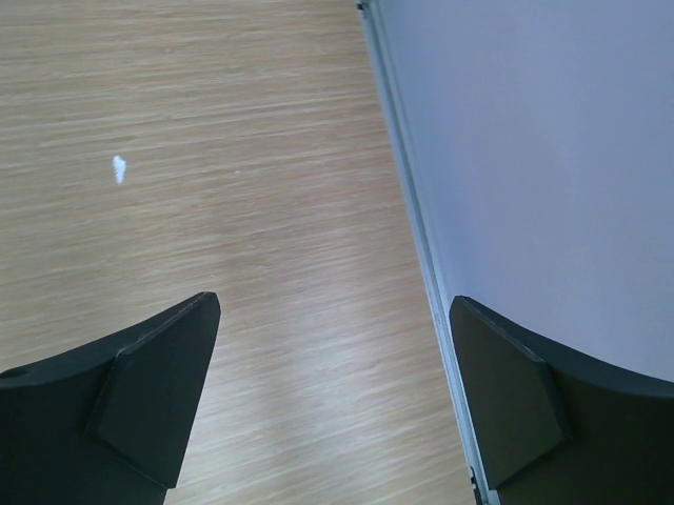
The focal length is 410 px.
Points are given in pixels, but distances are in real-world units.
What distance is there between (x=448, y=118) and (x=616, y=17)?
0.661ft

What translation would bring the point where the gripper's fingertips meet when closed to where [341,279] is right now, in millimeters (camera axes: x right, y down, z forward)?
(6, 13, 314)

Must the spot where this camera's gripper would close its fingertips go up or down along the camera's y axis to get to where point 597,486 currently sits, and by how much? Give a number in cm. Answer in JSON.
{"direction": "down", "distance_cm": 2.2}

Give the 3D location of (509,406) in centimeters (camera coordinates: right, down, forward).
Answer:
(4.1, 3.7, 9.8)

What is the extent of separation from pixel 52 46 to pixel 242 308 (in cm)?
32.8

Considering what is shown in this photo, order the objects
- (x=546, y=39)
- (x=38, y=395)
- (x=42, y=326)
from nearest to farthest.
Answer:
1. (x=38, y=395)
2. (x=546, y=39)
3. (x=42, y=326)

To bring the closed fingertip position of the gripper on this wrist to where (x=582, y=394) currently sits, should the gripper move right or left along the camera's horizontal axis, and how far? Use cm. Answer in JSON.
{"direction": "right", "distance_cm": 4.4}

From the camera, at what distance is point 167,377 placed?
10.7 cm

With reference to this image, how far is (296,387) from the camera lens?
438 mm

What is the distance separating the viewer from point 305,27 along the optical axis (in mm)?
485

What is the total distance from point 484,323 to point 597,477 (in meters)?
0.050

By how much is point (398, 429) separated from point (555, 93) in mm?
368

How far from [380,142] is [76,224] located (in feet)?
1.108

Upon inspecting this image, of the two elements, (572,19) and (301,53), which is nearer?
(572,19)

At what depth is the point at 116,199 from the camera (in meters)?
0.413

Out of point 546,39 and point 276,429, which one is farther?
point 276,429

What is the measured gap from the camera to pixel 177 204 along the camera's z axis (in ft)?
1.402

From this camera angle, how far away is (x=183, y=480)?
1.315 ft

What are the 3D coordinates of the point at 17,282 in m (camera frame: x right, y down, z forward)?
(-0.302, 0.029, 0.383)

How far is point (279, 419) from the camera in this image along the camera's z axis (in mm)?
430

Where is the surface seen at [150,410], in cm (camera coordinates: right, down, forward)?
(-4.5, 3.8, 9.8)

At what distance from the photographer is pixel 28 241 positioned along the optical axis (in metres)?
0.389

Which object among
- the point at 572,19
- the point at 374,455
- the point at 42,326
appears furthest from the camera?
the point at 374,455

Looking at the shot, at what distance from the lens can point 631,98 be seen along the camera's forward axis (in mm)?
262

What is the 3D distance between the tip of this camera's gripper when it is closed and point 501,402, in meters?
0.067

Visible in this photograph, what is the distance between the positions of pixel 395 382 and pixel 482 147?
0.886 ft

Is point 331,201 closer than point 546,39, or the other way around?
point 546,39
